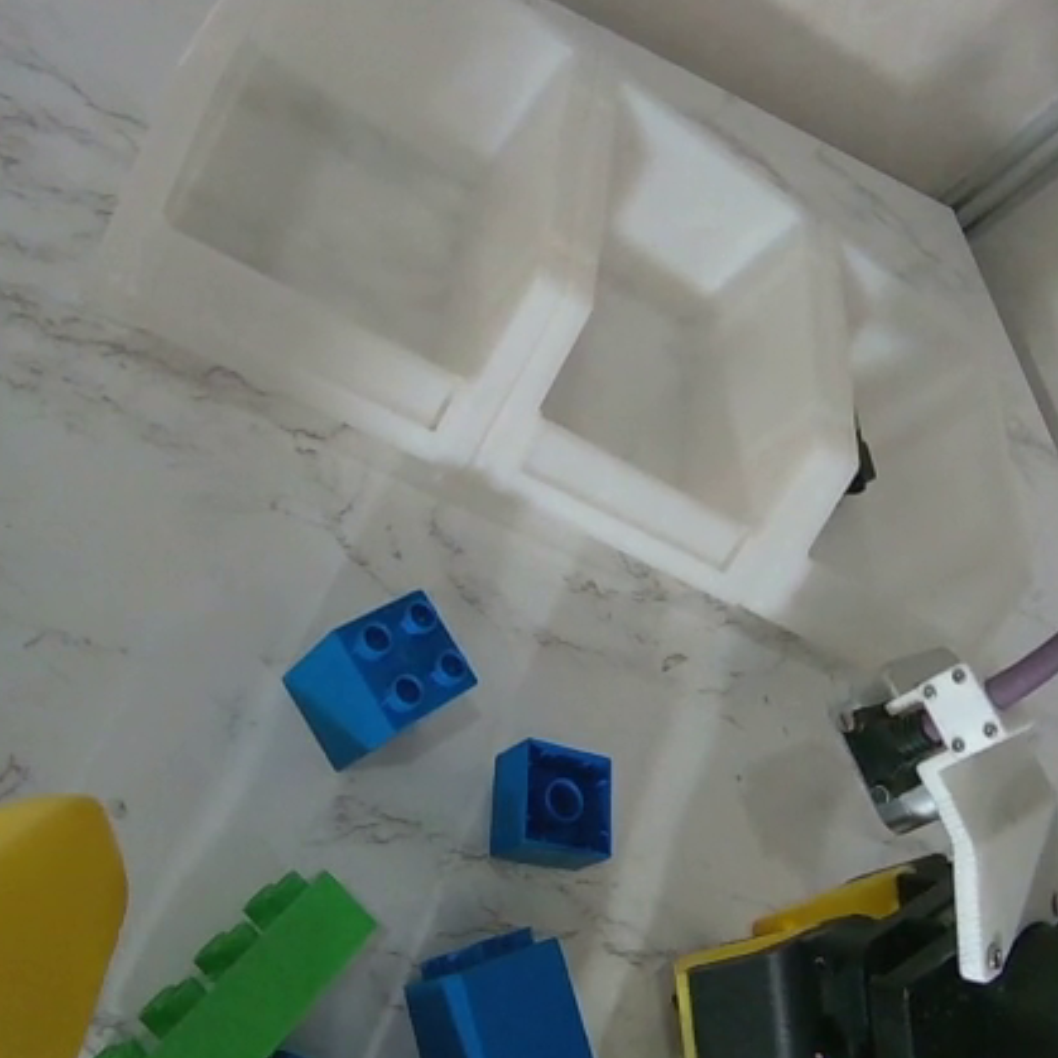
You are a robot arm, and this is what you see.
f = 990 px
Scrolling through this picture from its upper end, which of the studded blue brick seen at <554, 791> or the blue lego seen at <503, 1054> do you come across first? Return JSON. -> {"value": "the studded blue brick"}
Rejecting the object shown lower in the frame, which of the studded blue brick seen at <554, 791> or the blue lego seen at <503, 1054> would be chosen? Return JSON. -> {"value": "the studded blue brick"}
